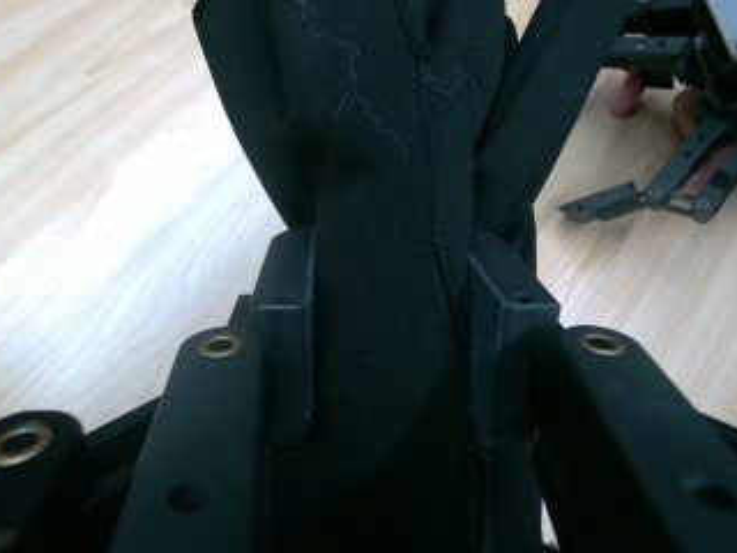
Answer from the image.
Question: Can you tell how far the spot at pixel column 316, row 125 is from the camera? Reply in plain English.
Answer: The range from the camera to the spot at pixel column 316, row 125 is 9.0 cm.

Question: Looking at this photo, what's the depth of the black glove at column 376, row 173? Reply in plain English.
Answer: Measured from the camera, the black glove at column 376, row 173 is 8.9 cm away.

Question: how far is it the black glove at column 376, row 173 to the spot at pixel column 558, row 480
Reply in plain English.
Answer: In the real scene, the black glove at column 376, row 173 and the spot at pixel column 558, row 480 are separated by 5.7 cm, point to point.

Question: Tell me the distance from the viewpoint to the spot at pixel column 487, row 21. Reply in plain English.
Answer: The camera's distance to the spot at pixel column 487, row 21 comes out to 9.3 cm.

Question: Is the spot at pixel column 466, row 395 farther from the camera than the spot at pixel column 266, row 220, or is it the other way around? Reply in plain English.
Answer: Depth comparison of the spot at pixel column 466, row 395 and the spot at pixel column 266, row 220: the farther is the spot at pixel column 266, row 220.

